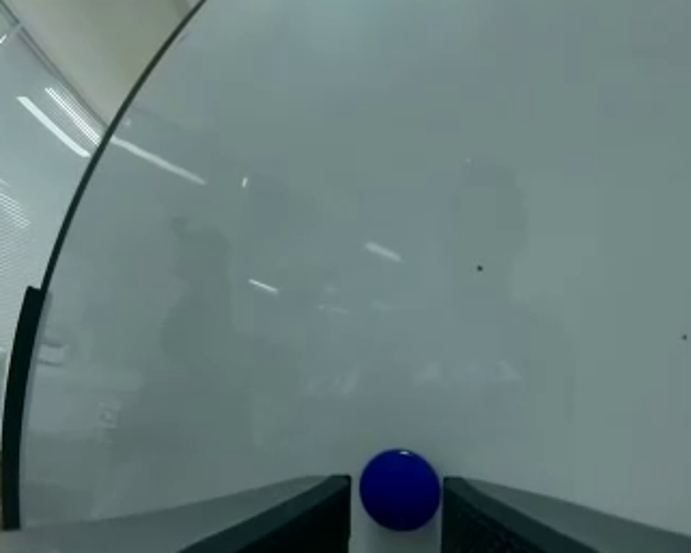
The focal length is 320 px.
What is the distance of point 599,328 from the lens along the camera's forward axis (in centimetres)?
9.3

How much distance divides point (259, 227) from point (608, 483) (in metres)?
0.195

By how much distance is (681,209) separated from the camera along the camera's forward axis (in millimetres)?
91

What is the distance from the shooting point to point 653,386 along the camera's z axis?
7.8cm

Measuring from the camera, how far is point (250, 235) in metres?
0.180

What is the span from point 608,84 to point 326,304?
0.178 meters

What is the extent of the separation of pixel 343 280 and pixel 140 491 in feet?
0.592

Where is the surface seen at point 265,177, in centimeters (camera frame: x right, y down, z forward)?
(-4.7, -5.8, 19.1)

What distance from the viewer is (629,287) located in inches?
3.63

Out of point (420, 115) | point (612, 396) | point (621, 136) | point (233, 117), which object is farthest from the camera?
point (233, 117)

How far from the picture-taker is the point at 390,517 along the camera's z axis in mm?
97

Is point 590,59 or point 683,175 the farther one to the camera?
point 590,59

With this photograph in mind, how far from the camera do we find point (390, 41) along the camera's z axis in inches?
7.62

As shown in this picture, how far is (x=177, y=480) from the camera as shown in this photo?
5.92 inches

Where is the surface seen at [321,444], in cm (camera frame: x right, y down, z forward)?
(-1.1, 6.8, 12.3)

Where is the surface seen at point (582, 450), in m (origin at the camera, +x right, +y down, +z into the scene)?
(0.079, 0.058, 0.082)

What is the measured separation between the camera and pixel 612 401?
8.3 cm

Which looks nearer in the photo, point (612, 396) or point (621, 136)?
point (612, 396)

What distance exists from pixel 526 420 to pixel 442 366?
0.119 ft

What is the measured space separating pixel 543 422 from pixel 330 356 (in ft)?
0.287

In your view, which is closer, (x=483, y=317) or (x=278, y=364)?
(x=483, y=317)

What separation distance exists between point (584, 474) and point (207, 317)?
0.616 ft

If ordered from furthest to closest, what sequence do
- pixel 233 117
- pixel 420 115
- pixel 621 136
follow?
pixel 233 117
pixel 420 115
pixel 621 136
